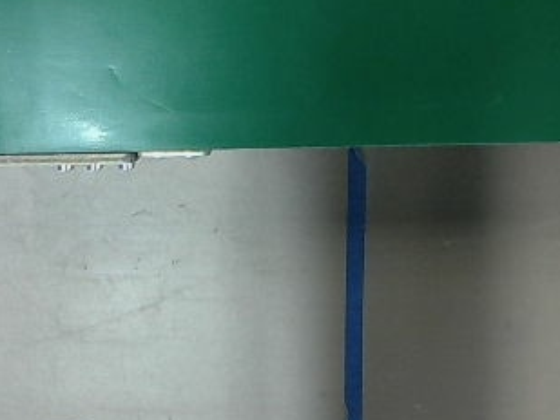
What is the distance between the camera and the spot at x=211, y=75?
379 mm
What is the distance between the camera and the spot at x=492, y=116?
383 mm
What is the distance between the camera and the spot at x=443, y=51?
376 mm
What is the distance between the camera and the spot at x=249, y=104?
382 mm
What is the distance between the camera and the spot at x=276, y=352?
486 mm
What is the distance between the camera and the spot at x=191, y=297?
478 mm
